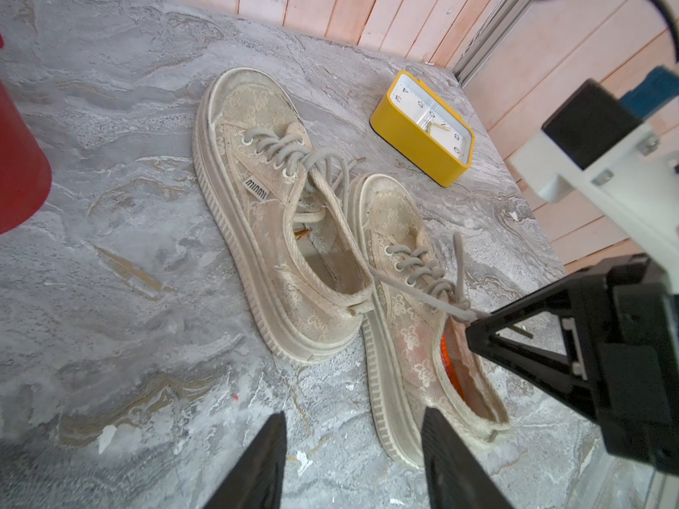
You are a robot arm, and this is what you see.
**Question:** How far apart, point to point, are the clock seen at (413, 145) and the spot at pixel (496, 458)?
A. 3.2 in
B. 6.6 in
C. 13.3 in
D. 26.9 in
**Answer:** C

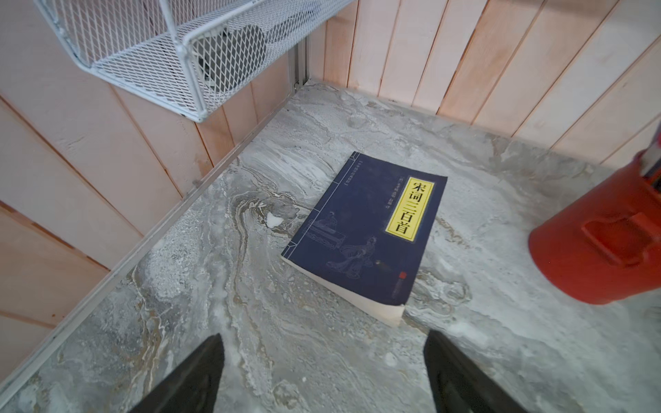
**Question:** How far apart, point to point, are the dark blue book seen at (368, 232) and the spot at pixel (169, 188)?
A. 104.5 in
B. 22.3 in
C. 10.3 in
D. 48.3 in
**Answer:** C

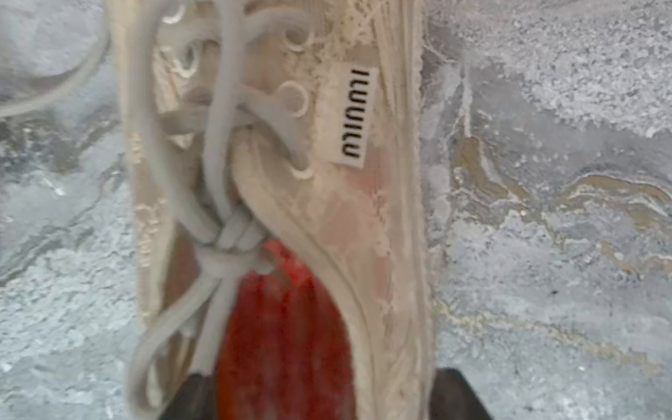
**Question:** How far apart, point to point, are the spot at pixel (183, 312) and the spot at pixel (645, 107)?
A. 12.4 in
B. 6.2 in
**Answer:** B

